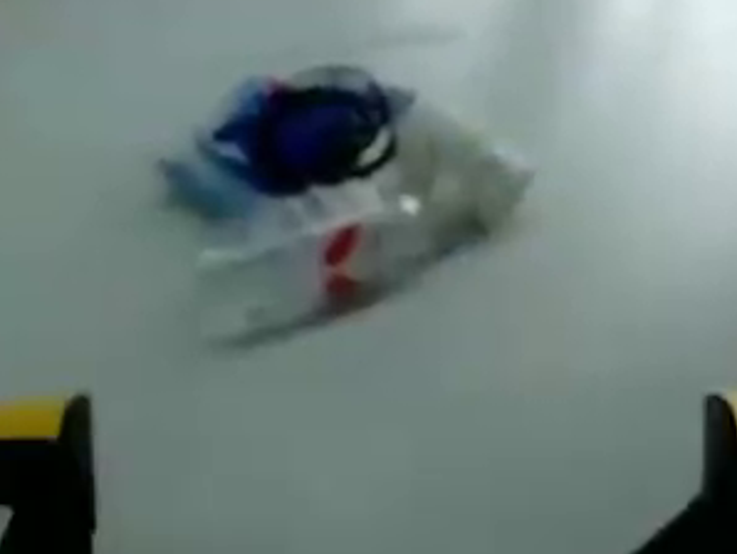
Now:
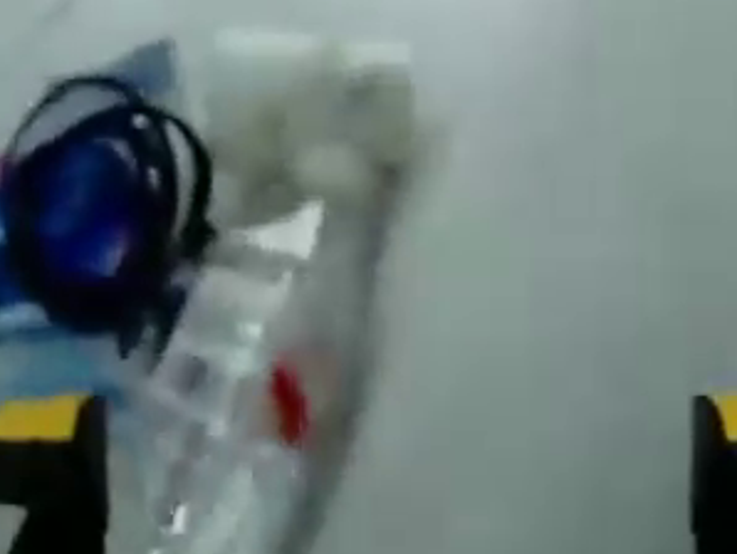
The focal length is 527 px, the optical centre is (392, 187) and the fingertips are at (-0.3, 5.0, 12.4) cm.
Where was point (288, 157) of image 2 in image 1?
[433, 177]
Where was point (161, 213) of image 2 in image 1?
[350, 157]
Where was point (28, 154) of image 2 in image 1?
[301, 89]
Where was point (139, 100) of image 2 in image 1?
[384, 104]
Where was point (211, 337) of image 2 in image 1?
[311, 211]
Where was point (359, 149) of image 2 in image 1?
[465, 192]
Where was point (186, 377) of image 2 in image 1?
[286, 218]
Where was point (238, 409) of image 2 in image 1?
[304, 244]
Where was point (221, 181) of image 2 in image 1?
[391, 166]
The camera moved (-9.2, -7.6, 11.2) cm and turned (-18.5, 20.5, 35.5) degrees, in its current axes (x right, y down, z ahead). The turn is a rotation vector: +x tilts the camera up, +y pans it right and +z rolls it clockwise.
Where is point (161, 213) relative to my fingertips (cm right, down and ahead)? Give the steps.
Same point in image 1: (350, 157)
Lens distortion: large, but it has little effect on this depth
Corrected for the turn = (350, 157) rotated by (18.5, -20.5, -35.5) degrees = (78, 75)
Disparity in y = 75 − 213 = -138 px
Pixels from centre = 75 − 187 = -112 px
Depth = (focal length × move down − pixels from centre × move ahead) / disparity = (527 × (-7.6) − (-112) × 11.2) / (-138) = (-4005.2 − (-1254.4)) / (-138) = -2750.8 / (-138) = 19.9 cm
Right of the camera ≈ -9.4 cm
Down from the camera ≈ 1.1 cm
From the fingertips = (right, down, depth) − fingertips = (-9.4, 1.1, 19.9) − (-0.3, 5.0, 12.4) = (-9.1, -3.9, 7.5) cm
Between the fingers? no
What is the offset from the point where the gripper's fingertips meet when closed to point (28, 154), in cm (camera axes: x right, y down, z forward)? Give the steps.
Same point in image 1: (301, 89)
Lens distortion: large, but it has little effect on this depth
Corrected for the turn = (301, 89) rotated by (18.5, -20.5, -35.5) degrees = (-43, 36)
Disparity in y = 36 − 154 = -118 px
Pixels from centre = 36 − 187 = -151 px
Depth = (focal length × move down − pixels from centre × move ahead) / disparity = (527 × (-7.6) − (-151) × 11.2) / (-118) = (-4005.2 − (-1691.2)) / (-118) = -2314 / (-118) = 19.6 cm
Right of the camera ≈ -16.4 cm
Down from the camera ≈ -1.5 cm
From the fingertips = (right, down, depth) − fingertips = (-16.4, -1.5, 19.6) − (-0.3, 5.0, 12.4) = (-16.1, -6.5, 7.2) cm
Between the fingers? no
